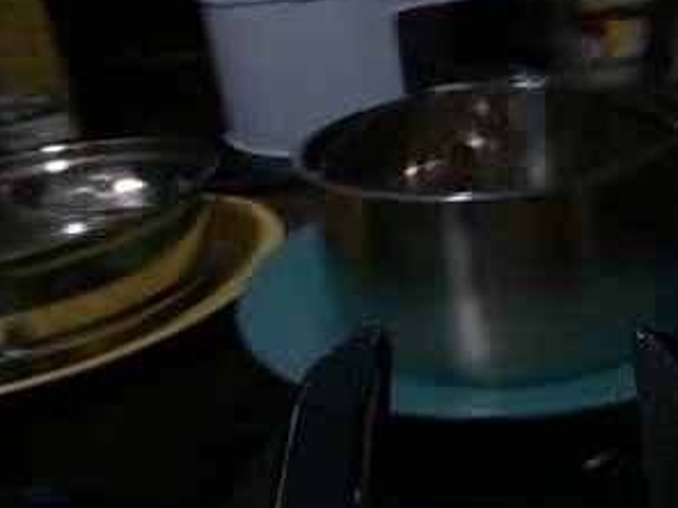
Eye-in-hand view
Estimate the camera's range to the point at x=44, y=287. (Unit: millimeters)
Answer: 351 millimeters
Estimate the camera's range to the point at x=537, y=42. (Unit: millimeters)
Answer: 688 millimeters
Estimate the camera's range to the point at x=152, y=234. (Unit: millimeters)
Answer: 371 millimeters
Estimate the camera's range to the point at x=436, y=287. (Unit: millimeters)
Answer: 290 millimeters
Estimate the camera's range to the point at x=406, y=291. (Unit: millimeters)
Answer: 298 millimeters
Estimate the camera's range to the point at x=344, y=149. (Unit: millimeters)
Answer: 360 millimeters
